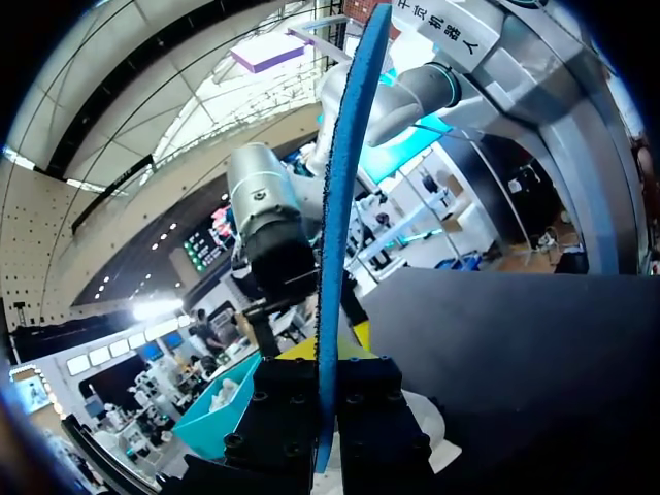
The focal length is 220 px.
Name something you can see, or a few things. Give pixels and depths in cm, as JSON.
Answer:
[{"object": "insole", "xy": [337, 227], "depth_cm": 6.3}]

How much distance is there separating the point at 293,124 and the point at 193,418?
6.62 meters

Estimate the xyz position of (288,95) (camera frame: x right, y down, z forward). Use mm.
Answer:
(-1082, -4310, 4772)

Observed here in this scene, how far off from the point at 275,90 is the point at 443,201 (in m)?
5.09

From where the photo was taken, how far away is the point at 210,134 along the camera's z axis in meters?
4.83

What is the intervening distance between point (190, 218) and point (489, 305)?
705.4 centimetres

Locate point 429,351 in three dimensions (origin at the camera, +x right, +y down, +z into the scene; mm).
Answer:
(197, 190, 359)

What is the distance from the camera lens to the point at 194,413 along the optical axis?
1.533ft

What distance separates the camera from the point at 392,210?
4340 mm

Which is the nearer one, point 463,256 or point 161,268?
point 463,256

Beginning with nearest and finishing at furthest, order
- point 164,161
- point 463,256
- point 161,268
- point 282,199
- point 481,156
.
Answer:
point 282,199
point 481,156
point 463,256
point 164,161
point 161,268

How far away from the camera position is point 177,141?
440.9 cm

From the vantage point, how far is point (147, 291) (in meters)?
5.55

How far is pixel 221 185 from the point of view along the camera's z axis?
18.707 feet

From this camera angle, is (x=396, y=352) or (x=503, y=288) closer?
(x=503, y=288)

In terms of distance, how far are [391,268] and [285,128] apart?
497.0 centimetres

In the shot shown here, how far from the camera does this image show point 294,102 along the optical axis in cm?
507.3

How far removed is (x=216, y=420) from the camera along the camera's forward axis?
0.35m
